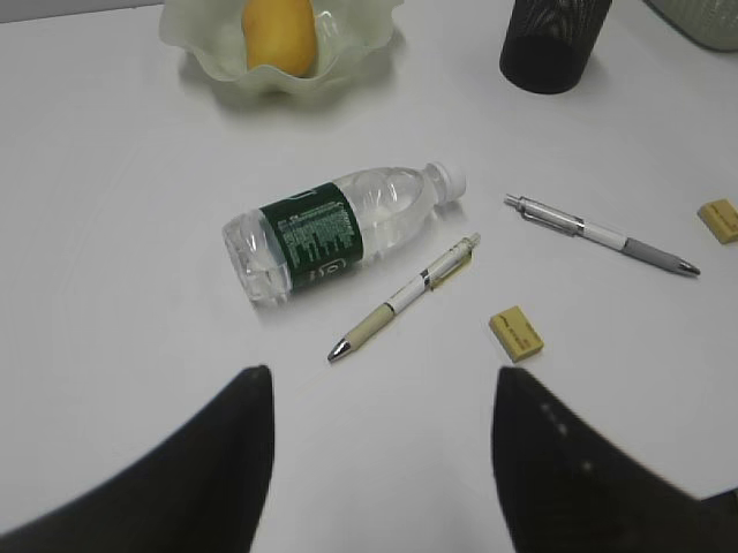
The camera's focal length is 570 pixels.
If you read the photo like a line of Hebrew text, does the eraser come before or after the middle?
Answer: Before.
To tow the eraser further from the centre of the photo, which side of it should the rope be tied to, left or right?
Answer: Right.
